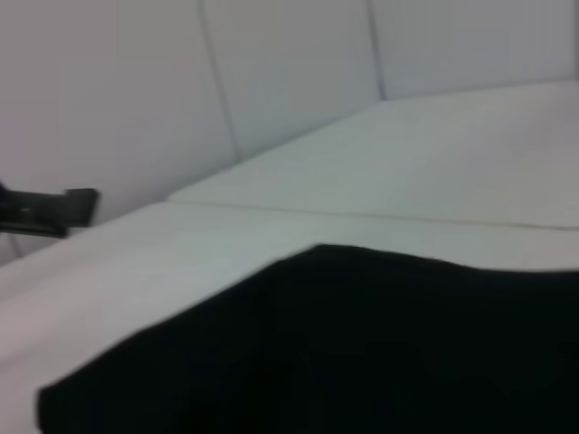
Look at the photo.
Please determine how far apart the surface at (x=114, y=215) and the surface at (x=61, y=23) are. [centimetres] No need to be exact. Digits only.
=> 28
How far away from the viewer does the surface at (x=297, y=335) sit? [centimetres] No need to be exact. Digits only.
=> 36
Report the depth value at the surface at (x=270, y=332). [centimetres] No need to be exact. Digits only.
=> 38
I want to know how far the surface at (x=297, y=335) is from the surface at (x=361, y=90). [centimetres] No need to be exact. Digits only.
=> 90
